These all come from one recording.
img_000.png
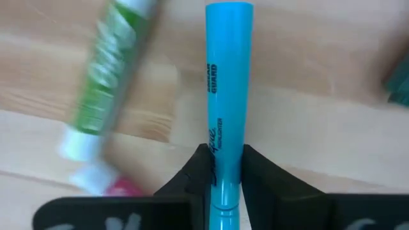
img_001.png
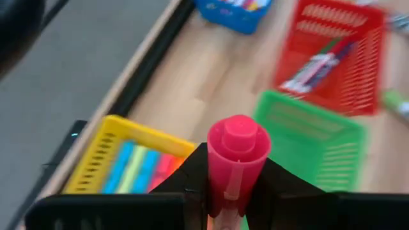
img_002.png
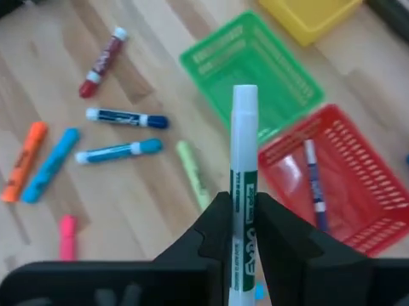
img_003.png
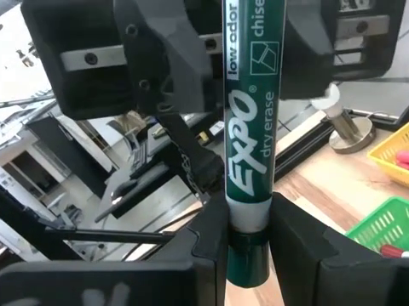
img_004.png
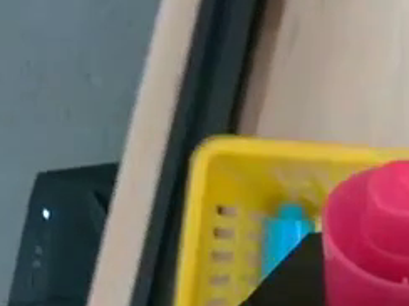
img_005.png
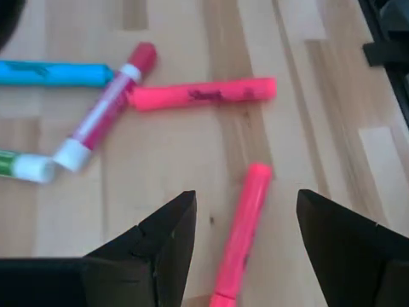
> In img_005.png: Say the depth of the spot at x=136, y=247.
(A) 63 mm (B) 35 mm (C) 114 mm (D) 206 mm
(A)
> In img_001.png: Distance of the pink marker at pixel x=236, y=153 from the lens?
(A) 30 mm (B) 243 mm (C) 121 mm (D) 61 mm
(D)
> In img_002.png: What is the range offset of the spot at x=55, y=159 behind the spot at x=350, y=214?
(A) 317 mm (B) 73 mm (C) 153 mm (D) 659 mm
(B)
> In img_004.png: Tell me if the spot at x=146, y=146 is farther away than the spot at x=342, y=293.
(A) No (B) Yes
(B)
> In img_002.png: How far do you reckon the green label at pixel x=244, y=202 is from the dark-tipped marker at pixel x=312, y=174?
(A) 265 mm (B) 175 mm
(A)
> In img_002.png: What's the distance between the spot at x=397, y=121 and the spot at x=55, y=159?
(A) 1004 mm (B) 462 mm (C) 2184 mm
(B)
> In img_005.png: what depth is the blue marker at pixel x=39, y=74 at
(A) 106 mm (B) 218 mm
(B)
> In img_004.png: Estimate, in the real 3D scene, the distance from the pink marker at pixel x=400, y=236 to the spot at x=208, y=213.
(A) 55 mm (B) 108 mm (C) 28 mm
(B)
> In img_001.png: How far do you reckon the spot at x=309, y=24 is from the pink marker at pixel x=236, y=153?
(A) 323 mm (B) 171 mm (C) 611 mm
(A)
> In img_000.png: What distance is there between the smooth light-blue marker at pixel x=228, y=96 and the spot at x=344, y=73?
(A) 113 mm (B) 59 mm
(B)
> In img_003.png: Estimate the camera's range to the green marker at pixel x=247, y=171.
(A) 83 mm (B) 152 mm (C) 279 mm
(A)
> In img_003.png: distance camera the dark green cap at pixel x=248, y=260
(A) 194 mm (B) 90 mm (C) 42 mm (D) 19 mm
(B)
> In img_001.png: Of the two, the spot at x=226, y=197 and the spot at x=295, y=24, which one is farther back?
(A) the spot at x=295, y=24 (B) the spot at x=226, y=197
(A)
